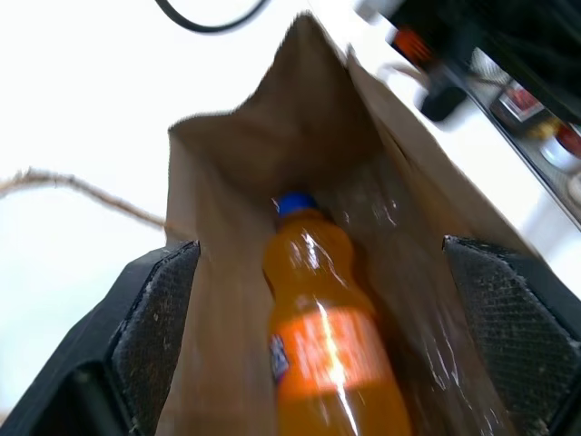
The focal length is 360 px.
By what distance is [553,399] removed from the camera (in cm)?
6.1

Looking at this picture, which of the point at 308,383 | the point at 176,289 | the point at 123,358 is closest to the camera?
the point at 123,358

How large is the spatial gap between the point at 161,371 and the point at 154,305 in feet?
0.05

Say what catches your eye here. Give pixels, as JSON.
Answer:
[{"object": "clear blue-capped orange-drink bottle", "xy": [327, 341]}]

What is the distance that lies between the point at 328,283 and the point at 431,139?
9.2 cm

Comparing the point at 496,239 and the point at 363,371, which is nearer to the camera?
the point at 496,239

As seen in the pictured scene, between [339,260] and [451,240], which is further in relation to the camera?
[339,260]

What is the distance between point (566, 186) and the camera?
0.42 m

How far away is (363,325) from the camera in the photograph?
166 mm

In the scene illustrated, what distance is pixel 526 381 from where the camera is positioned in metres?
0.07

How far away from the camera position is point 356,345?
15.8 cm

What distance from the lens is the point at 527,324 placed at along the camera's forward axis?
6.7 centimetres

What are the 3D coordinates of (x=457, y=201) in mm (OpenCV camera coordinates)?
(49, -5, 103)

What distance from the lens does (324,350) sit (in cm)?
15.7

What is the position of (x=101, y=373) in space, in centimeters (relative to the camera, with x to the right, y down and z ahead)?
(-3.0, 2.5, 5.7)

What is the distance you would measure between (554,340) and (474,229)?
0.04m

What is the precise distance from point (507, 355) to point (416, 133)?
68mm

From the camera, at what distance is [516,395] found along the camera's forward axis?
69mm
